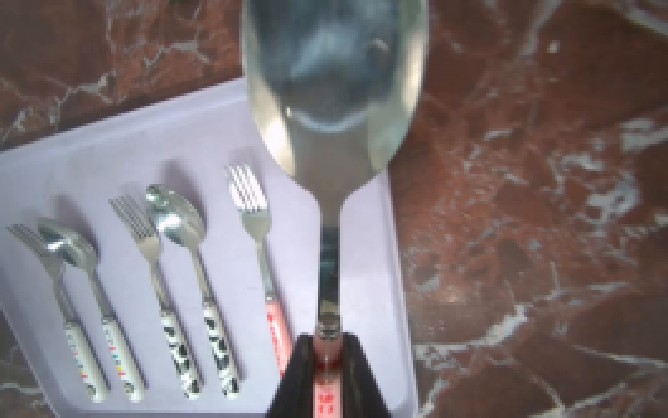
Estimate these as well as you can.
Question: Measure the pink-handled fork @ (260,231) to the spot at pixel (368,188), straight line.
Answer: 8.8 centimeters

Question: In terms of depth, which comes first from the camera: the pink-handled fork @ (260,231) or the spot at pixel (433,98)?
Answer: The spot at pixel (433,98)

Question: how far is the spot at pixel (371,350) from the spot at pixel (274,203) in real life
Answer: 13.3 centimeters

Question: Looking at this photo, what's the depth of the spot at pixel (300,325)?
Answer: 19.4 centimeters

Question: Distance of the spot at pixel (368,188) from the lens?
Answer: 16.2 centimeters

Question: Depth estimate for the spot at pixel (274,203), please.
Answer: 17.5 centimeters

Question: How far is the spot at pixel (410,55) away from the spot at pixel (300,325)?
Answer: 18.7 centimeters

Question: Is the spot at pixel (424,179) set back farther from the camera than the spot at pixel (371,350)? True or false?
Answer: False

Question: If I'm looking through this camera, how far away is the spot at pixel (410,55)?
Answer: 9.7 centimeters

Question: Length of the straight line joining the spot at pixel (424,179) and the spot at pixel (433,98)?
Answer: 4.7 centimeters

